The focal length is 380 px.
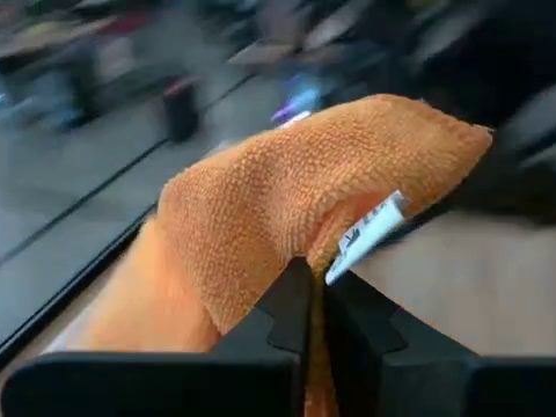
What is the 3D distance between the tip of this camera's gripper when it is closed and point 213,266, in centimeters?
3.1

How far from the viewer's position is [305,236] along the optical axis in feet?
0.34

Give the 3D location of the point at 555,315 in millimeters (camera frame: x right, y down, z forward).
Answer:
(373, 144, 498)

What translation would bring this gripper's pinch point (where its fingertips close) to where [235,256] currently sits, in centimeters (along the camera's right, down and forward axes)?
(-2.3, -0.5, 0.5)

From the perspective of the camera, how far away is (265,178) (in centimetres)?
11.4

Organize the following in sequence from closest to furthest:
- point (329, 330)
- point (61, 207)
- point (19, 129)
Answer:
point (329, 330), point (61, 207), point (19, 129)

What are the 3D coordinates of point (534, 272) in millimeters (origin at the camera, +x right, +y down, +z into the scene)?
(392, 98, 568)

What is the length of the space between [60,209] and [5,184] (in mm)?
813

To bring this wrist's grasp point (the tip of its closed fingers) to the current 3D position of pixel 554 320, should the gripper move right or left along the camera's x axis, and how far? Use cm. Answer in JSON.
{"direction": "right", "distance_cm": 35.6}

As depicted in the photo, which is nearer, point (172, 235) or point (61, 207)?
point (172, 235)

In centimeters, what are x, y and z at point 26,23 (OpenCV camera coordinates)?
(-227.6, -166.9, 336.0)

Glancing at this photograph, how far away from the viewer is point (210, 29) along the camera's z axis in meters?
4.11

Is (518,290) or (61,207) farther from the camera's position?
(61,207)

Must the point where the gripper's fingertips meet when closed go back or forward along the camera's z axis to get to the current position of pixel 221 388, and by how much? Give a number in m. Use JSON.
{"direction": "back", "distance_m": 0.074}

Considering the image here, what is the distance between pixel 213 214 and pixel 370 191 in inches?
1.89

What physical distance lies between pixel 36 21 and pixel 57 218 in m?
2.08

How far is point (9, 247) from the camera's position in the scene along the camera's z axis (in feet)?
7.48

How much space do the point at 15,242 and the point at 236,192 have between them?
9.044 ft

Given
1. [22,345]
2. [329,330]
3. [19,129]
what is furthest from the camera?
[19,129]

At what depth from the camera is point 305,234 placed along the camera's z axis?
0.10 meters

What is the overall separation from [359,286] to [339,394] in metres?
0.02

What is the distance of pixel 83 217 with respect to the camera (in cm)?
256.1

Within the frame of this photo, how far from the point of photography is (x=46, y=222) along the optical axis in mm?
2497

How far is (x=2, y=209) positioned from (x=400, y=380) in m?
3.33

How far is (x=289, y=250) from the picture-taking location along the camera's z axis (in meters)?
0.11

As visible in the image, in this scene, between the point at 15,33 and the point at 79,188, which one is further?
the point at 15,33

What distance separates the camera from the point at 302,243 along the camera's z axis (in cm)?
10.5
